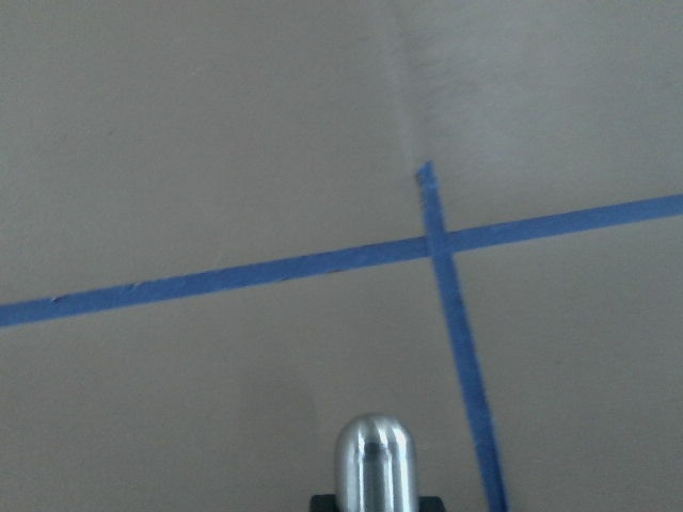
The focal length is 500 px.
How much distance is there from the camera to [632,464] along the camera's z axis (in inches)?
7.60

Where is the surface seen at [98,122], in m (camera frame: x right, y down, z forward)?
(-0.118, -0.066, 0.240)

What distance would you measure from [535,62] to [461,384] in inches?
6.70

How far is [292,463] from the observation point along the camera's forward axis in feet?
0.627

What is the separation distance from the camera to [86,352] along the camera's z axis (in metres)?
0.203

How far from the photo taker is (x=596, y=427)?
0.198 meters

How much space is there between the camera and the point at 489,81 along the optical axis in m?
0.252

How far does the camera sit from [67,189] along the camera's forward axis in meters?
0.228

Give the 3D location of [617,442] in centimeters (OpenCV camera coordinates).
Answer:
(10.9, 7.3, 19.6)

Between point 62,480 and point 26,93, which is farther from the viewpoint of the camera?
point 26,93

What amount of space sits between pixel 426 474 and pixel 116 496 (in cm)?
11.7

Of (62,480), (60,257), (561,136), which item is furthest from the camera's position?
(561,136)

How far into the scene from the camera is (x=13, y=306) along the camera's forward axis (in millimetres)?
209

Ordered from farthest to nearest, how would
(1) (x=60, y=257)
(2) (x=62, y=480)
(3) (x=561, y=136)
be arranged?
(3) (x=561, y=136), (1) (x=60, y=257), (2) (x=62, y=480)

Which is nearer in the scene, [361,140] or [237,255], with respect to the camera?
[237,255]

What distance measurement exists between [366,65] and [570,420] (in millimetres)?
190

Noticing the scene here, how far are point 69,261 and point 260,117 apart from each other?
109mm

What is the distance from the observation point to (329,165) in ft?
0.770

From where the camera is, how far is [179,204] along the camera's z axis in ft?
0.743

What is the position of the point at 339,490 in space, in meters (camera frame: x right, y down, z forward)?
(-0.001, 0.072, 0.154)

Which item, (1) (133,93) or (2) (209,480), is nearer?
(2) (209,480)

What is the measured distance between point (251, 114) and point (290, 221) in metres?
0.061
